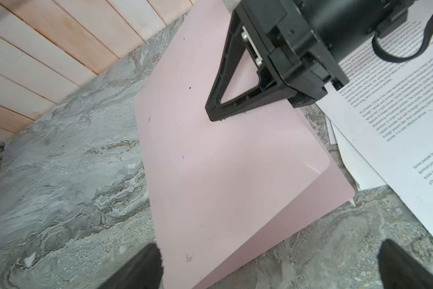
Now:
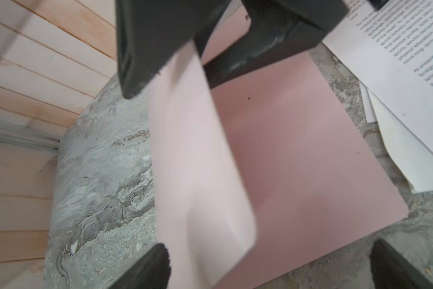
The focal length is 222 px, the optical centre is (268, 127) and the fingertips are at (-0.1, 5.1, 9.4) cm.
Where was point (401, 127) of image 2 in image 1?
[352, 148]
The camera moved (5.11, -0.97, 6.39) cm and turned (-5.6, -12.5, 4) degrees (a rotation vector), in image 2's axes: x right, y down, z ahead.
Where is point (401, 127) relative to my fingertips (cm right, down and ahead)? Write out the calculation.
Same point in image 1: (352, 148)
Lens distortion: small, but non-square pixels can throw off triangulation
Estimated depth ~ 16.9 cm
Right of the camera = (x - centre x) * depth / focal length = (401 - 268) * 16.9 / 222 = 10.1 cm
Down from the camera = (y - centre y) * depth / focal length = (127 - 127) * 16.9 / 222 = 0.0 cm
From the fingertips = (right, down, depth) - fingertips = (10.1, 0.0, 16.9) - (-0.1, 5.1, 9.4) = (10.2, -5.1, 7.5) cm
Would the fingertips close on that exact spot? no
